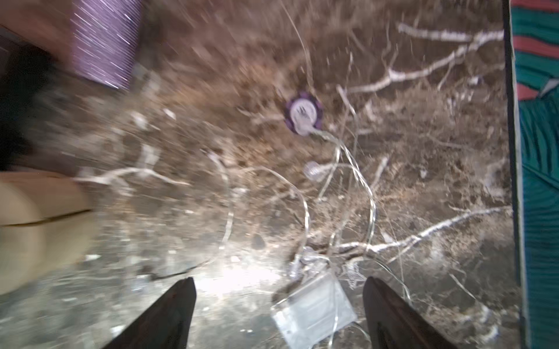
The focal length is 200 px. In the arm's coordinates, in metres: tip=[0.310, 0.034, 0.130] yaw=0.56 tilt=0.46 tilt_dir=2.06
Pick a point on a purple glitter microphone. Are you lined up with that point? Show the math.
Purple glitter microphone: at (105, 21)
Where the gripper would land: (274, 228)
Error right in the image: about -0.145 m
Error up in the image: about 0.175 m
Image right, in the arm's axes = (cos(yaw), sin(yaw)) = (cos(0.56), sin(0.56)) = (0.847, 0.531)
Image up, in the arm's axes = (-sin(yaw), cos(yaw)) = (-0.531, 0.847)
Move = error right * image right + error up * image up = -0.145 * (0.847, 0.531) + 0.175 * (-0.531, 0.847) = (-0.216, 0.071) m
New position = tip + move = (0.310, 0.034) + (-0.216, 0.071) = (0.094, 0.105) m
Length of the move = sqrt((-0.216)^2 + 0.071^2) = 0.227 m
Lined up (within 0.02 m)? 0.227 >= 0.02, so no
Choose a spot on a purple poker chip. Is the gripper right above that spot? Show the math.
Purple poker chip: at (303, 108)
Where the gripper would land: (274, 228)
Error right in the image: about 0.029 m
Error up in the image: about 0.120 m
Image right, in the arm's axes = (cos(yaw), sin(yaw)) = (cos(0.56), sin(0.56)) = (0.847, 0.531)
Image up, in the arm's axes = (-sin(yaw), cos(yaw)) = (-0.531, 0.847)
Move = error right * image right + error up * image up = 0.029 * (0.847, 0.531) + 0.120 * (-0.531, 0.847) = (-0.039, 0.117) m
New position = tip + move = (0.310, 0.034) + (-0.039, 0.117) = (0.271, 0.151) m
Length of the move = sqrt((-0.039)^2 + 0.117^2) = 0.123 m
Lined up (within 0.02 m)? 0.123 >= 0.02, so no
